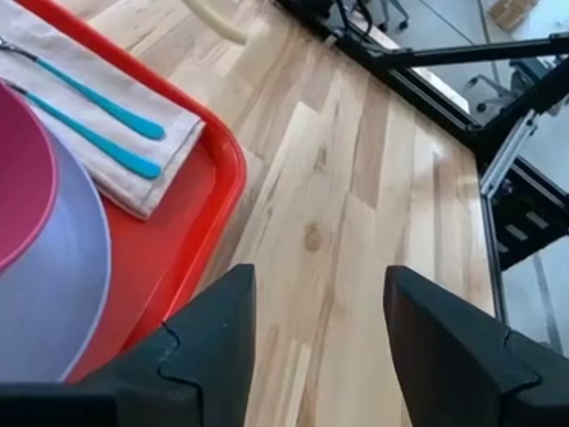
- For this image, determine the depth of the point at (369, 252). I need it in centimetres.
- 51.5 centimetres.
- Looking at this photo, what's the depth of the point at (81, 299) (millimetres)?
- 279 millimetres.
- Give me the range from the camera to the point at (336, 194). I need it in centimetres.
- 54.2 centimetres.
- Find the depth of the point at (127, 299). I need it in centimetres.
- 32.7 centimetres.
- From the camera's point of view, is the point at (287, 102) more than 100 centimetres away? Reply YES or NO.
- NO.
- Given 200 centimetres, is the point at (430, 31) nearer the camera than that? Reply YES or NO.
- NO.
